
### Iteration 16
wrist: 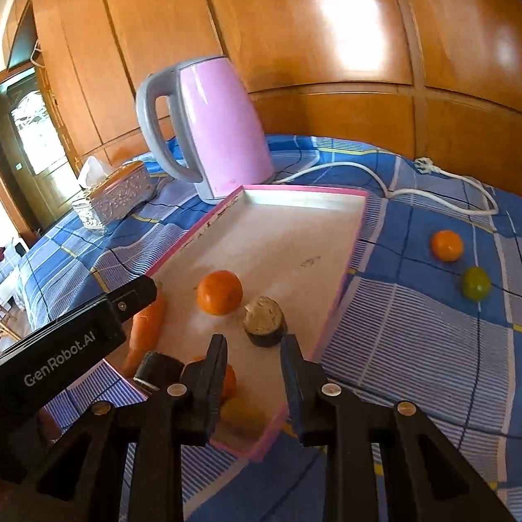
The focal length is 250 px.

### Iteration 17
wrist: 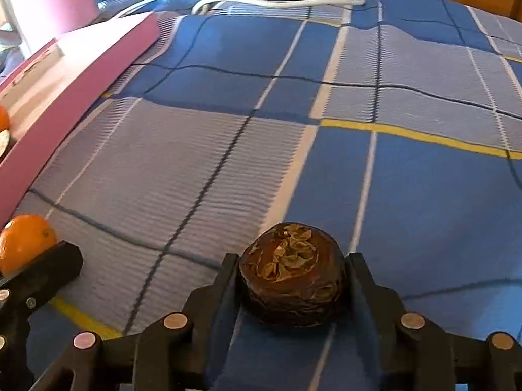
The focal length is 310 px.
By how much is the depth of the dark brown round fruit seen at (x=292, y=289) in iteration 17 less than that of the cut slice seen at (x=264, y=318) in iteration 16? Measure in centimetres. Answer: 8.5 cm
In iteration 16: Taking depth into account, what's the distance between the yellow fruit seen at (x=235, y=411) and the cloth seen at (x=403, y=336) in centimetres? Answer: 14.1 cm
